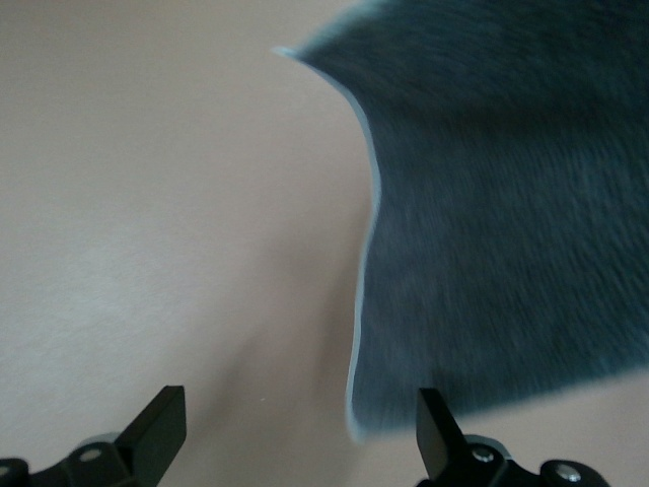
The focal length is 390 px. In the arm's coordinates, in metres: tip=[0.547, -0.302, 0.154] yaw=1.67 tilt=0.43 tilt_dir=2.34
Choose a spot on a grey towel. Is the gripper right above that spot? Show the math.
Grey towel: pixel (507, 202)
Going straight down, the gripper lands at: (249, 360)
Offset right in the picture: about 0.098 m
Offset up in the picture: about 0.087 m
Picture right, in the arm's axes = (cos(yaw), sin(yaw)) = (cos(1.67), sin(1.67)) = (-0.099, 0.995)
Picture up, in the arm's axes = (-sin(yaw), cos(yaw)) = (-0.995, -0.099)
Move = offset right * picture right + offset up * picture up = 0.098 * (-0.099, 0.995) + 0.087 * (-0.995, -0.099) = (-0.096, 0.089) m
New position = tip + move = (0.547, -0.302) + (-0.096, 0.089) = (0.451, -0.213) m
Length of the move = sqrt((-0.096)^2 + 0.089^2) = 0.131 m
Lined up (within 0.02 m)? 0.131 >= 0.02, so no
